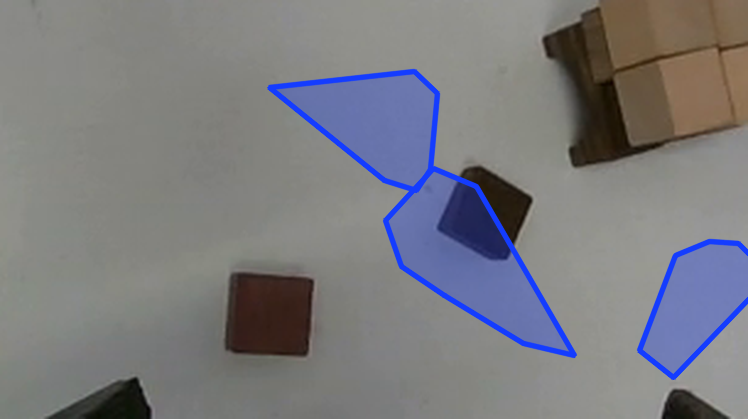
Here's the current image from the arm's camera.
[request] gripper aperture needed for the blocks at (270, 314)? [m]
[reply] My estimate is 0.031 m.
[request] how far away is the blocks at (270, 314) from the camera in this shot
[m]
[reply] Its depth is about 0.356 m.
